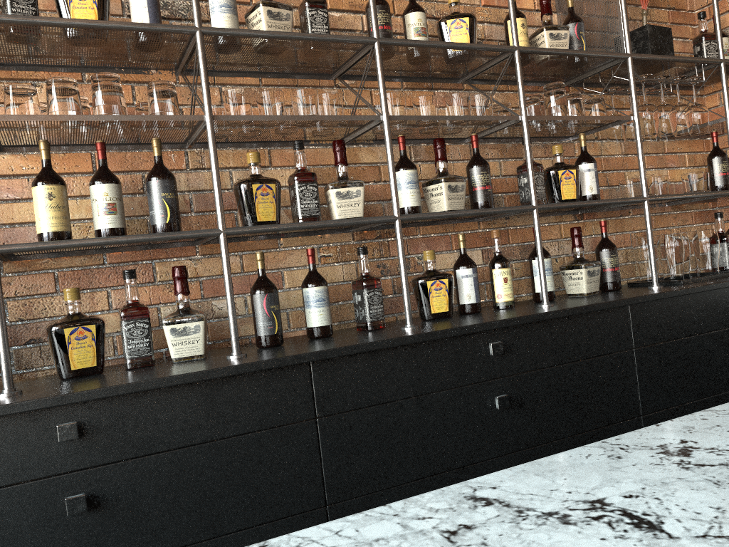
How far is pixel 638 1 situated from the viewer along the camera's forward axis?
10.0ft

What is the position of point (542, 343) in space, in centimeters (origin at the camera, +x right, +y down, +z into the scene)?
(59, 23, 209)

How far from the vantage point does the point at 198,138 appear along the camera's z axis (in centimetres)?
199

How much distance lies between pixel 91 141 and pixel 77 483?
39.9 inches

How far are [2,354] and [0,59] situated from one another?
89 cm

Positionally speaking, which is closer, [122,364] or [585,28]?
[122,364]

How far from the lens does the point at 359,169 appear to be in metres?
2.36

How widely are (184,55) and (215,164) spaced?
1.46 ft

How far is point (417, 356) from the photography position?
188 centimetres

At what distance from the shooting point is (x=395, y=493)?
1.83 metres

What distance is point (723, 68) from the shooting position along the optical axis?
2735mm

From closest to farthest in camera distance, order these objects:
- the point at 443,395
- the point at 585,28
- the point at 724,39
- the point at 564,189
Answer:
1. the point at 443,395
2. the point at 564,189
3. the point at 585,28
4. the point at 724,39

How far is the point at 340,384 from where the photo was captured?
1.77 m

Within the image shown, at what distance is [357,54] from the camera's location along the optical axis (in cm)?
214

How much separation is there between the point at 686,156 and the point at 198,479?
9.12ft

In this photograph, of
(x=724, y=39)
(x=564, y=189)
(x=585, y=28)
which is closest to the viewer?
(x=564, y=189)

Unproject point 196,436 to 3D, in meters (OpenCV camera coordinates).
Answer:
(-0.42, 0.41, 1.60)

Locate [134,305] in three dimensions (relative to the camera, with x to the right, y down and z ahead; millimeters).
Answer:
(-653, 92, 1789)

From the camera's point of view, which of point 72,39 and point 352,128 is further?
point 352,128

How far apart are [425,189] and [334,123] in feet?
1.38

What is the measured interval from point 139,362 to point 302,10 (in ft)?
4.06

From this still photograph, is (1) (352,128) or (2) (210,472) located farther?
(1) (352,128)

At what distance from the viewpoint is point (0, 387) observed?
5.62ft
